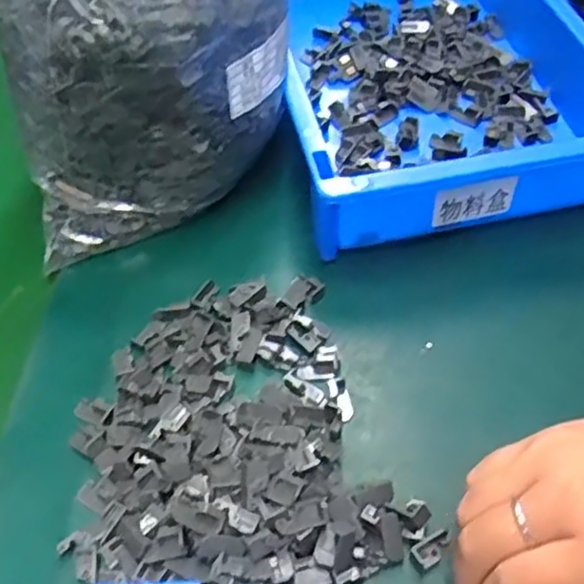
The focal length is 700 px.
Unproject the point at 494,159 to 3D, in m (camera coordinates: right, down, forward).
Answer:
(0.113, -0.074, 0.386)

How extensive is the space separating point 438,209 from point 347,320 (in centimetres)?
8.6

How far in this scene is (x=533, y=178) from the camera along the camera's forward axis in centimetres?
40.0

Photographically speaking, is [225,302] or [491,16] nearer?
[225,302]

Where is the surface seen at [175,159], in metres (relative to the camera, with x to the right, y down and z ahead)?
(-0.064, -0.073, 0.397)

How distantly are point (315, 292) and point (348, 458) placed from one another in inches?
4.16

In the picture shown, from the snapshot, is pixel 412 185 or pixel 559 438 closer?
pixel 559 438

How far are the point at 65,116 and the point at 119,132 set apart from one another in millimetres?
29

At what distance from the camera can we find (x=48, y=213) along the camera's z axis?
0.437 metres

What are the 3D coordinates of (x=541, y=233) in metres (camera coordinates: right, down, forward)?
(0.158, -0.037, 0.432)

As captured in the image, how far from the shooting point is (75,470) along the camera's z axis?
1.136ft

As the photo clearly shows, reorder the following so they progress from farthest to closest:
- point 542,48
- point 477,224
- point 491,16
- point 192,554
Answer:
point 491,16
point 542,48
point 477,224
point 192,554

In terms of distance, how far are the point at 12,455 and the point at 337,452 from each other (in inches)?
6.43

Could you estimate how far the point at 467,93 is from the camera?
0.498 meters

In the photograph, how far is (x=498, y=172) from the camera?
0.394m

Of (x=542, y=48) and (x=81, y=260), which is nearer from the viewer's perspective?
(x=81, y=260)

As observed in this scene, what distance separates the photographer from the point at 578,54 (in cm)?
45.3

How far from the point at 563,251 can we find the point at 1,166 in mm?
354

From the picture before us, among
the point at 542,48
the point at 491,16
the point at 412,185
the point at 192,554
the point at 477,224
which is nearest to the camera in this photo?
the point at 192,554

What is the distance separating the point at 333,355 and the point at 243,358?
0.159 feet

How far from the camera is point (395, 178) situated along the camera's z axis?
374mm

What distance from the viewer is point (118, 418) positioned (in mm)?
353

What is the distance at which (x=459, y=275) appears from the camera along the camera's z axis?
42.3cm
